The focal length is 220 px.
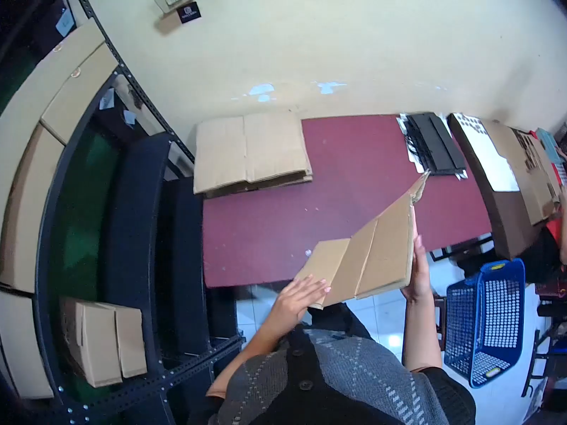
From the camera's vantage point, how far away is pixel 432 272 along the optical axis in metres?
1.31

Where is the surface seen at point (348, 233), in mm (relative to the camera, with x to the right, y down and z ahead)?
(215, 68, 694)

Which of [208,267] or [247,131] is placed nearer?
[208,267]

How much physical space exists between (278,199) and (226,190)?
193 mm

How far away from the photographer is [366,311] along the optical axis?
120.3 centimetres

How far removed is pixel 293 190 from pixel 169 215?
61.7 centimetres

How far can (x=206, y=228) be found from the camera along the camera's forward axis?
29.36 inches

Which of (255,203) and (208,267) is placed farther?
(255,203)

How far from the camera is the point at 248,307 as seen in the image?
1.35 meters

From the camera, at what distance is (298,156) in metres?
0.72

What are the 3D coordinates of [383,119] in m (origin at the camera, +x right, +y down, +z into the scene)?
(0.453, -0.432, 0.855)

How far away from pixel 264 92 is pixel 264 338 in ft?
2.59

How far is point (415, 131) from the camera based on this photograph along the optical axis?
78.9cm

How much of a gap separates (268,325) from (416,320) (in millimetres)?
289

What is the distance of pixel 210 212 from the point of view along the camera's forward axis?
77.1 cm

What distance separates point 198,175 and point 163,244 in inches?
15.45

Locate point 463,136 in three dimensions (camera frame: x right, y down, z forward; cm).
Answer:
(89.5, -39.4, 76.2)

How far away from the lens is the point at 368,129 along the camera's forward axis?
83.3 cm

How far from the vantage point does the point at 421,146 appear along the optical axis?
2.493 feet

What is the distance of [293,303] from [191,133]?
0.86 metres
